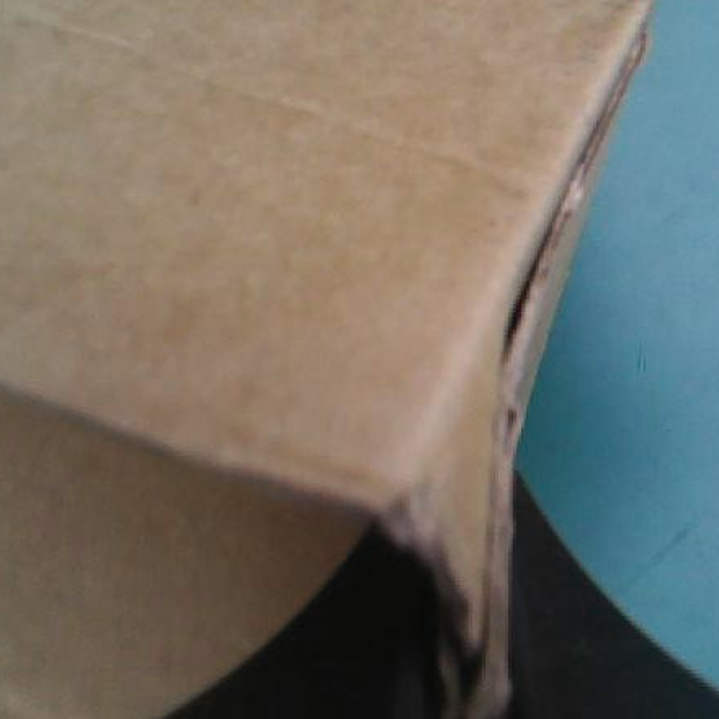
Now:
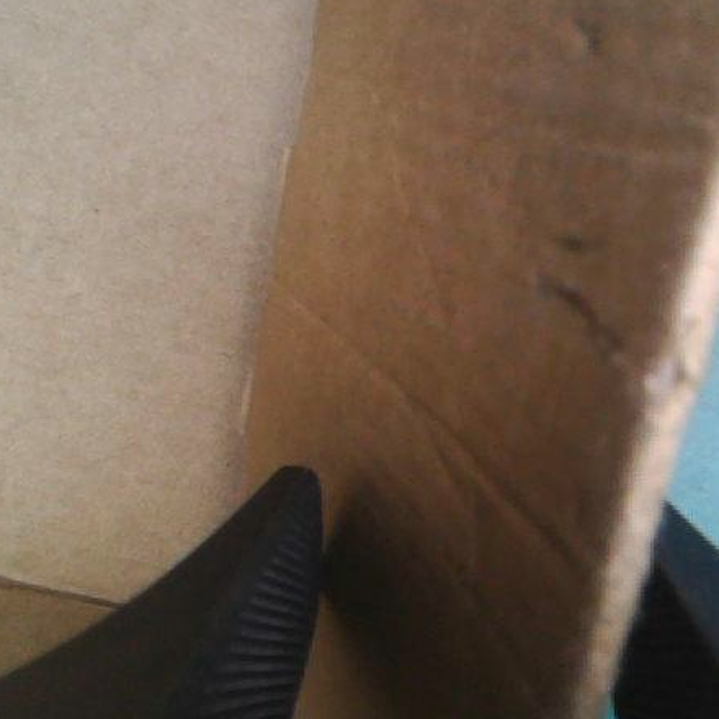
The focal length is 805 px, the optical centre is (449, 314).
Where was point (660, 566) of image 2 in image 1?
on the gripper
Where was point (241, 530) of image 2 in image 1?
on the gripper
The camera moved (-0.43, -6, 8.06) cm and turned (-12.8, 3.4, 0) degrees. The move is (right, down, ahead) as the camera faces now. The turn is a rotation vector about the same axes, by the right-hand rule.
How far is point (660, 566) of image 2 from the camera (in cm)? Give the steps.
In image 1: it moves with the camera, so can't triangulate
Depth by eye ~ 9.2 cm
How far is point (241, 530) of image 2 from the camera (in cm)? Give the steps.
In image 1: it moves with the camera, so can't triangulate
Depth by eye ~ 9.7 cm
